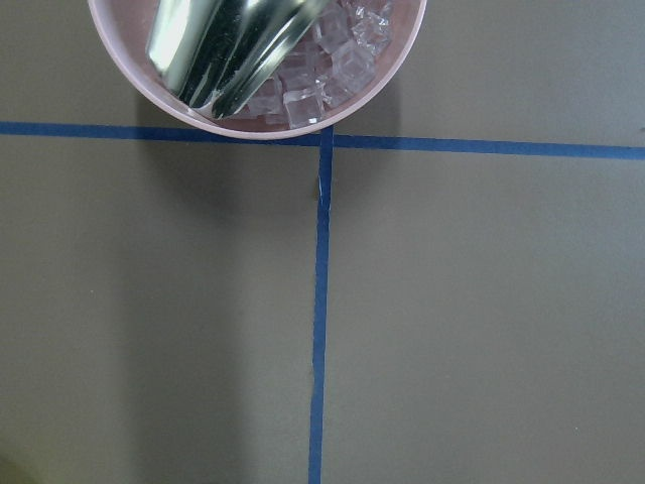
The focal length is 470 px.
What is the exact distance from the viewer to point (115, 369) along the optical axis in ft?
1.20

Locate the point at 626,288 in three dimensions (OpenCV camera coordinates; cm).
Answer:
(25.0, 4.0, 38.4)

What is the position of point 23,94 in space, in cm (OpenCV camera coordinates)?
(-23.0, -11.2, 35.6)

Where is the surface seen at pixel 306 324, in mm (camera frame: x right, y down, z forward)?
(-13, 67, 372)

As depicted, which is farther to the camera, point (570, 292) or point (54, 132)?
point (570, 292)

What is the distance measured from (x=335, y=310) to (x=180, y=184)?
0.16 m

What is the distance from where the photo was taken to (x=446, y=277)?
1.232 ft

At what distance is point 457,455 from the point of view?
38.1cm

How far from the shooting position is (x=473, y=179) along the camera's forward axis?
1.226ft

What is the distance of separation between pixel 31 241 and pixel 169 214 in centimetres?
10.8

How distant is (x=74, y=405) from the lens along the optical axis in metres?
0.36

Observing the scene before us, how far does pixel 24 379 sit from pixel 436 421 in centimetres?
32.8

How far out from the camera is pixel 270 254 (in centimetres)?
36.8

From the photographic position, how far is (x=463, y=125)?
37.2 centimetres

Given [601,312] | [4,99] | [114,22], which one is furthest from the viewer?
[601,312]

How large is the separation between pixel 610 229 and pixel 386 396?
22.9 centimetres

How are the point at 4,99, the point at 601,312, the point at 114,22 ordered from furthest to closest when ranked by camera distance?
the point at 601,312
the point at 4,99
the point at 114,22

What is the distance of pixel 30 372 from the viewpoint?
0.36 metres

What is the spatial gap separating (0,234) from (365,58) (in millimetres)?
305

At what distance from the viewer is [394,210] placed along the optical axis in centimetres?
37.2

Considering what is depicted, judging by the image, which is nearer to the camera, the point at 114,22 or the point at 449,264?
the point at 114,22

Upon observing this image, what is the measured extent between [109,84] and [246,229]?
153 millimetres
